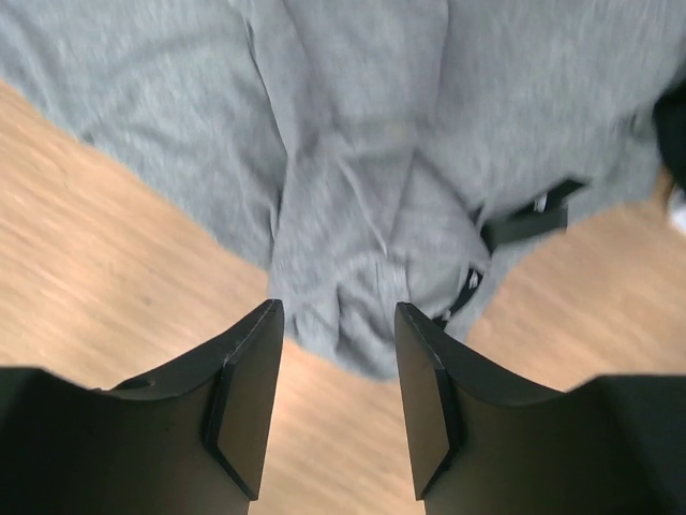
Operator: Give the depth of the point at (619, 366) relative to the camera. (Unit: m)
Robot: approx. 0.280m
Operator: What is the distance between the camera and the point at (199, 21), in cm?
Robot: approx. 21.4cm
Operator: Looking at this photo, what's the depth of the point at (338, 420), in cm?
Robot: approx. 33.2cm
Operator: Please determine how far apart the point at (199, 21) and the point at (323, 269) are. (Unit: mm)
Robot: approx. 149mm
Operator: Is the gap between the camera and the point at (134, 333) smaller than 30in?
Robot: yep
